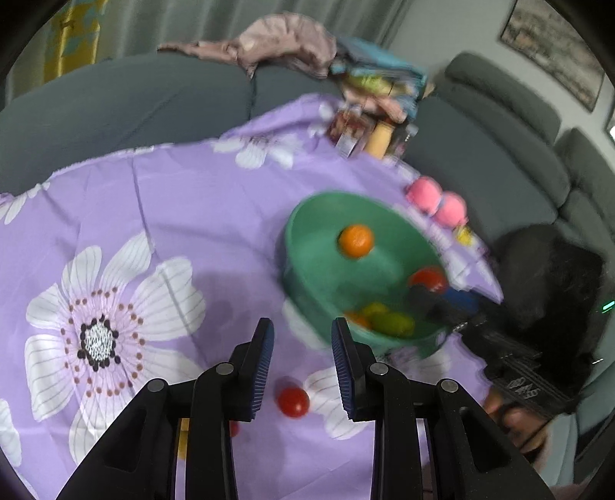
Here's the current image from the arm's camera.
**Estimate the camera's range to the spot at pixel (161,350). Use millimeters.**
Roughly 178 mm from the viewpoint.

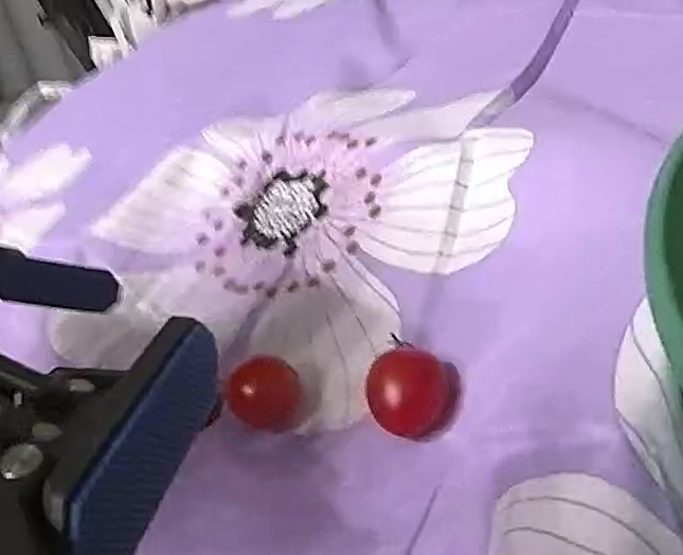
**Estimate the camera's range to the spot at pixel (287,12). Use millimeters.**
Roughly 608 mm from the viewpoint.

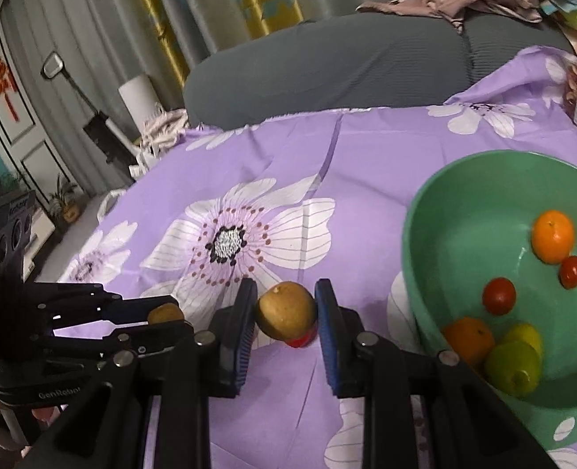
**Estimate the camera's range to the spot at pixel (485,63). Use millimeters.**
Roughly 352 mm from the viewpoint.

